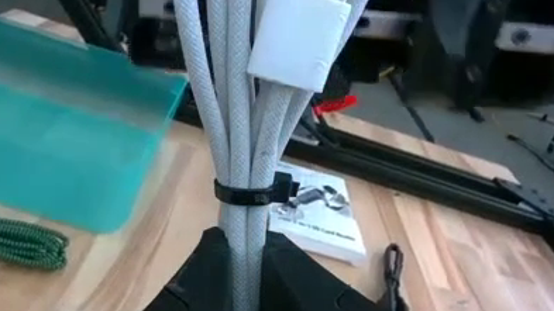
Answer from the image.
> Depth ordering question: the spot at pixel <158, 24> in front of the spot at pixel <458, 20> relative to the camera? (yes/no)
No.
> For this photo, is the spot at pixel <495, 189> or the spot at pixel <240, 275> closer to the camera?
spot at pixel <240, 275>
> Which of the spot at pixel <529, 190> and the spot at pixel <367, 58> is at the greater distance from the camera?
spot at pixel <529, 190>
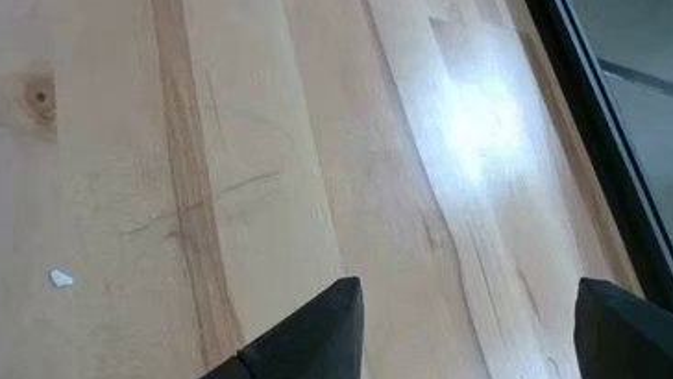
> Depth ordering question: the spot at pixel <601, 207> in front of the spot at pixel <235, 244> relative to the camera? (yes/no)
No.
> For this photo, is the spot at pixel <248, 228> or the spot at pixel <224, 28> closer to the camera?
spot at pixel <248, 228>
> Which of the spot at pixel <274, 187> and the spot at pixel <41, 257> is at the greater distance from the camera?
spot at pixel <274, 187>
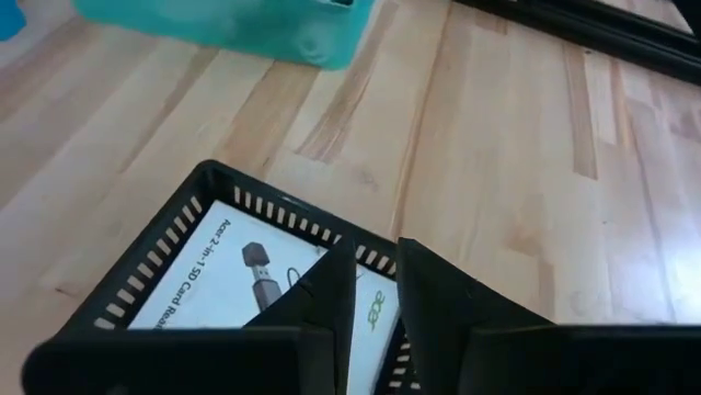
> For this photo, is the spot at pixel <174, 214> or the spot at pixel <418, 230> closer to the camera?
spot at pixel <174, 214>
> Which of the spot at pixel <697, 172> and the spot at pixel <425, 157> is at the greater distance from the camera?
spot at pixel <697, 172>
